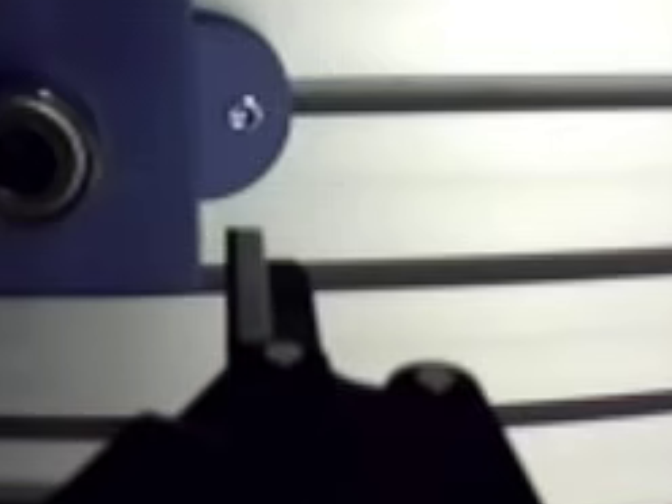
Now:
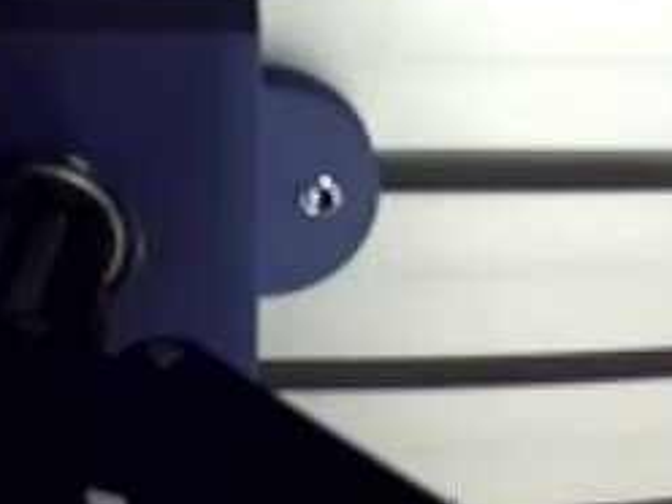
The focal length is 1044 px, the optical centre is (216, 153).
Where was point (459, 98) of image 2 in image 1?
[359, 35]
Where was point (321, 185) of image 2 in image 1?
[245, 104]
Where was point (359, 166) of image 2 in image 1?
[275, 89]
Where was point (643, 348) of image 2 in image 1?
[538, 254]
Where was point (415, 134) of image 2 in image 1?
[325, 65]
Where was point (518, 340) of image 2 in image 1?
[427, 245]
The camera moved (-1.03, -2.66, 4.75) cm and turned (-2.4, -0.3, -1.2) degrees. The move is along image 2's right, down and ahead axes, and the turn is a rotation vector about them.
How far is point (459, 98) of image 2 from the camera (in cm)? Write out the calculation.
In image 1: (359, 35)
Lens distortion: small
With the camera's turn undone = (359, 35) rotated by (2.4, 0.3, 1.2) degrees = (368, -7)
Parallax in y = -7 − 98 = -105 px
Pixels from centre = -7 − 153 = -160 px
Depth = (focal length × move down − pixels from centre × move ahead) ÷ parallax = (1044 × (-2.66) − (-160) × 4.75) ÷ (-105) = (-2777.04 − (-760)) ÷ (-105) = -2017.04 ÷ (-105) = 19.2 cm
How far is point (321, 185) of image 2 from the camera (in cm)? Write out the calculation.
In image 1: (245, 104)
Lens distortion: small
With the camera's turn undone = (245, 104) rotated by (2.4, 0.3, 1.2) degrees = (252, 61)
Parallax in y = 61 − 185 = -124 px
Pixels from centre = 61 − 153 = -92 px
Depth = (focal length × move down − pixels from centre × move ahead) ÷ parallax = (1044 × (-2.66) − (-92) × 4.75) ÷ (-124) = (-2777.04 − (-437)) ÷ (-124) = -2340.04 ÷ (-124) = 18.9 cm
